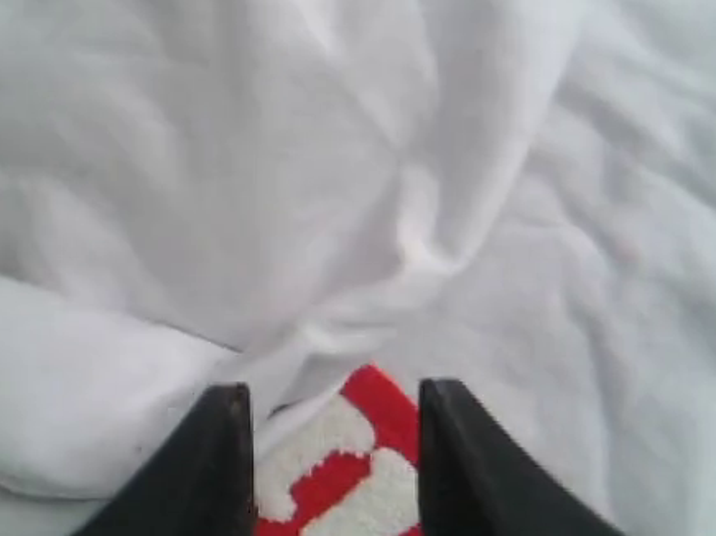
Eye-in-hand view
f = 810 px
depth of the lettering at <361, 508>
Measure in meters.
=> Depth: 0.213 m.
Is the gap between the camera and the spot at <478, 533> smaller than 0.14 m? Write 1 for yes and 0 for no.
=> 1
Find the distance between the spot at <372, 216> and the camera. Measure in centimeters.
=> Its depth is about 18.3 cm.
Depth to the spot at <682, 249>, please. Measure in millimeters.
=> The depth is 170 mm.
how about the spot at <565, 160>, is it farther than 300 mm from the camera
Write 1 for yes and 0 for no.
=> 0
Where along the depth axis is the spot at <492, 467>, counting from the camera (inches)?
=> Approximately 3.6 in.
